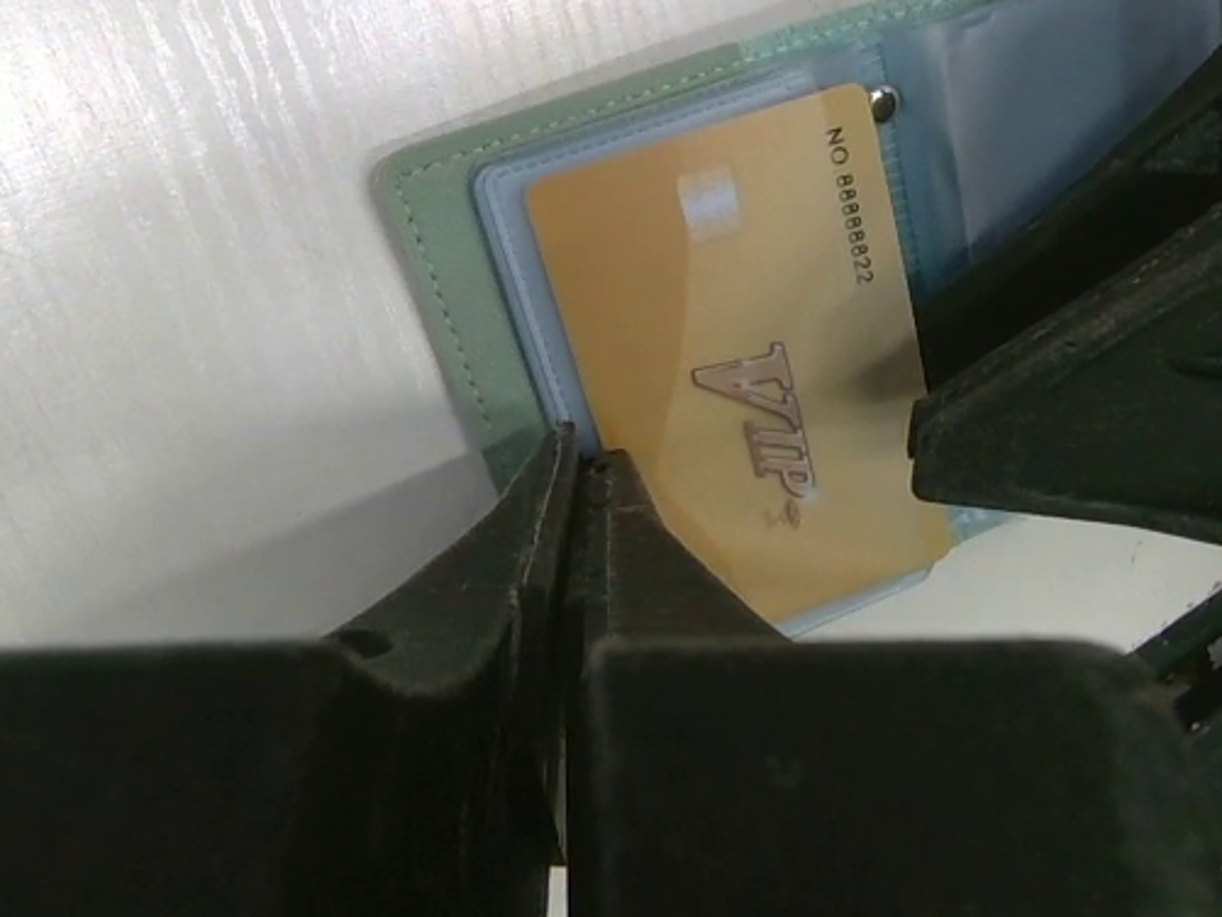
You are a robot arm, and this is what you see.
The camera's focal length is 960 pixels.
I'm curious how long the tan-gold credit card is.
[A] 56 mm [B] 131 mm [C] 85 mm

[C] 85 mm

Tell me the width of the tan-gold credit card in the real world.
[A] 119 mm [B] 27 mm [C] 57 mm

[C] 57 mm

